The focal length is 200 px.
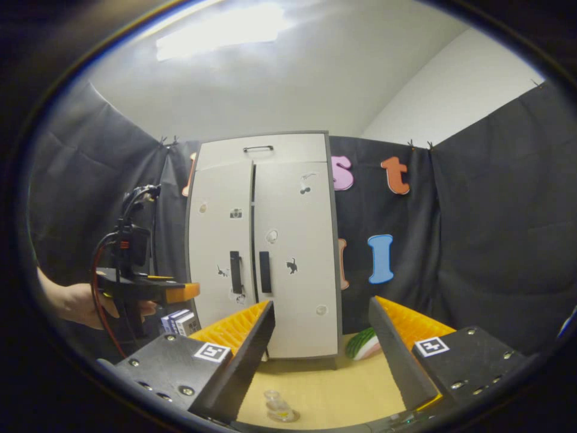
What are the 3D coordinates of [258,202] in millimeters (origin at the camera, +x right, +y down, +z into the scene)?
(-95, -49, 591)

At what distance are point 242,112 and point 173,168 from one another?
5.362 feet

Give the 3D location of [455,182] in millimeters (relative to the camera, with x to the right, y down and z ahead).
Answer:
(1020, -254, 842)

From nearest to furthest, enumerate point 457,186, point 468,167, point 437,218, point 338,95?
1. point 468,167
2. point 457,186
3. point 437,218
4. point 338,95

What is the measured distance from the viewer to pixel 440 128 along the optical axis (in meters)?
1.057

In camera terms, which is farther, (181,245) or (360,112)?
(360,112)

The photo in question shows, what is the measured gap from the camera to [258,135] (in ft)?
2.428

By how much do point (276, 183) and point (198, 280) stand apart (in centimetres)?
44.9

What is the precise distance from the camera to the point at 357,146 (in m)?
1.098

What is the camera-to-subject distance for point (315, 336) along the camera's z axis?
0.522 metres

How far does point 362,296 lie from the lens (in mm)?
937

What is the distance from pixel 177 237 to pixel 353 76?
2301mm

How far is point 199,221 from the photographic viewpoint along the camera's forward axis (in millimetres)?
605

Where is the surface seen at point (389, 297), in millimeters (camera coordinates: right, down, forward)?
(578, 543, 922)

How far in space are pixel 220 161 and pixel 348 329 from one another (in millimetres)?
1191

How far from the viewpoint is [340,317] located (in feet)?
1.784

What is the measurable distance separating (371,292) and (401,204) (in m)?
0.620

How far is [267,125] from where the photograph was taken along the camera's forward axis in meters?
2.427

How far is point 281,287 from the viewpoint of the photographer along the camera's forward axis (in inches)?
21.37

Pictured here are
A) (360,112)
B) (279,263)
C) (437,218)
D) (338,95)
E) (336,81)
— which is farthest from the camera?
(360,112)

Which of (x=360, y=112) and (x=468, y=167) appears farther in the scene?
(x=360, y=112)

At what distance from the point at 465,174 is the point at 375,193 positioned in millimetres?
616

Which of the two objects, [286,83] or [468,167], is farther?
[286,83]
